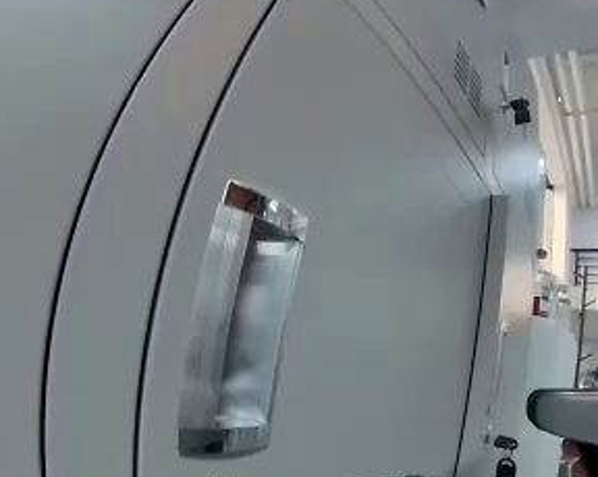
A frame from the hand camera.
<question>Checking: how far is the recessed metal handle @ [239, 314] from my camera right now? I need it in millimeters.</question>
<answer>That's 128 mm.</answer>
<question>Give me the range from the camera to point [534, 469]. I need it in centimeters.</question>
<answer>Around 35.1 cm.</answer>
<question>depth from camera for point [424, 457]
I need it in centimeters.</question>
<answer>I'd say 19.8 cm.</answer>
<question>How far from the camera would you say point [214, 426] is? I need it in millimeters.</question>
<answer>Somewhere near 111 mm.</answer>
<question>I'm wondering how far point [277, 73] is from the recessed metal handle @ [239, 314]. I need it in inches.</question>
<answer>~4.4 in</answer>
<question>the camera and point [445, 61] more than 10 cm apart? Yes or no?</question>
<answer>Yes.</answer>
